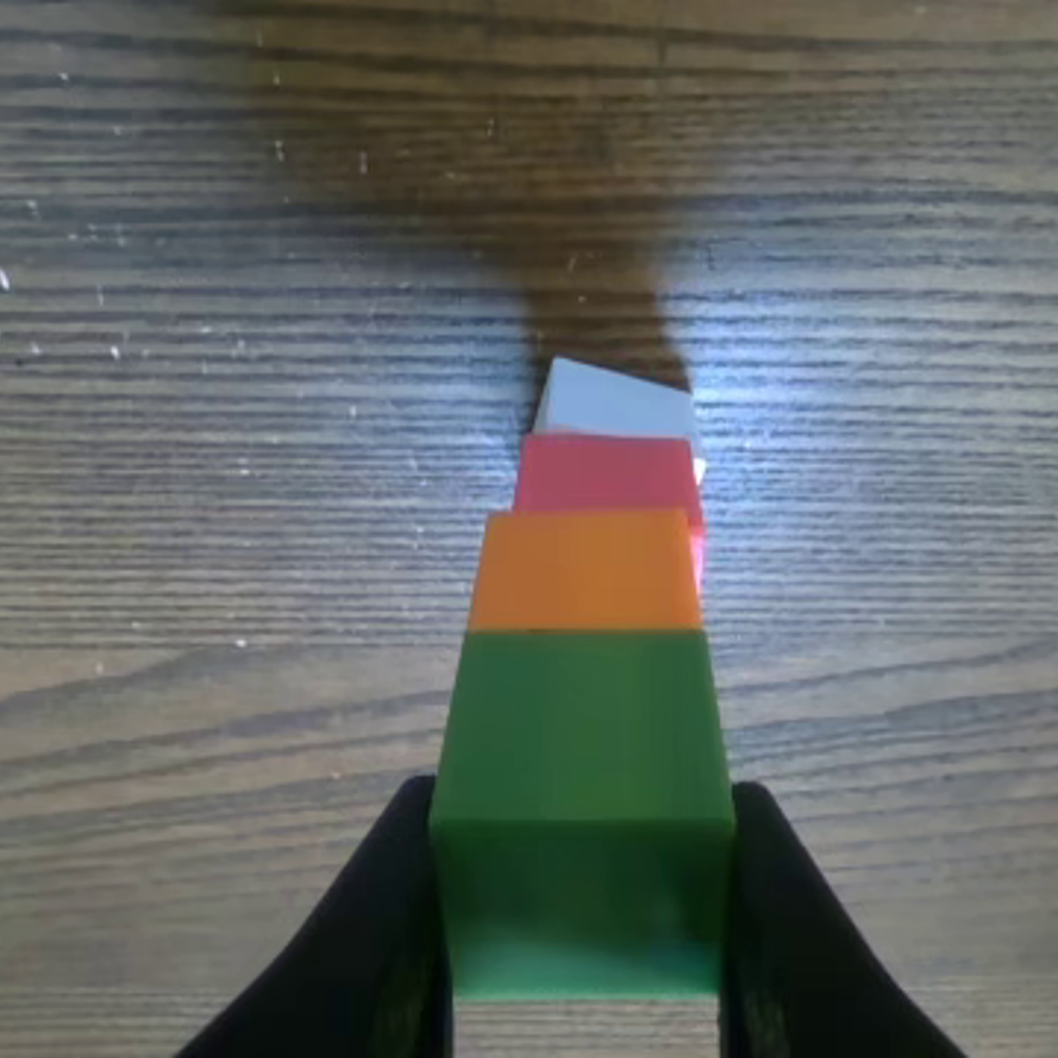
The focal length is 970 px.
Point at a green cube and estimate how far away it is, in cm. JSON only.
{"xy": [580, 794], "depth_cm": 8.1}
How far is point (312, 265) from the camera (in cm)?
15.9
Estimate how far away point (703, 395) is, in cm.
17.1
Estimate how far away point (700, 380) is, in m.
0.169
